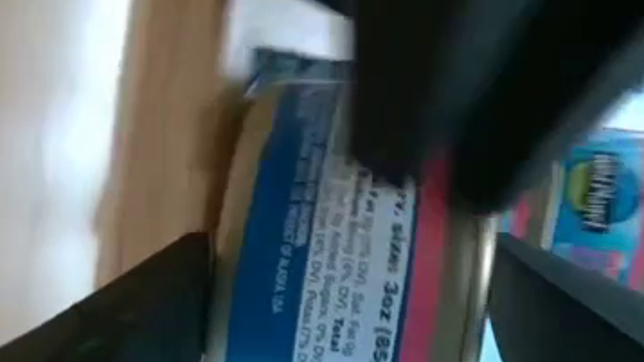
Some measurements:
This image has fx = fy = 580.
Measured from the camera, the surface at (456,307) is 9 cm away.
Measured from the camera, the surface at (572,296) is 8 cm away.
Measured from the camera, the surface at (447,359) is 9 cm away.
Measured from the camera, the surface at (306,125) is 10 cm away.
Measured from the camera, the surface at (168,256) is 9 cm away.
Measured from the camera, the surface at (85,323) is 7 cm away.
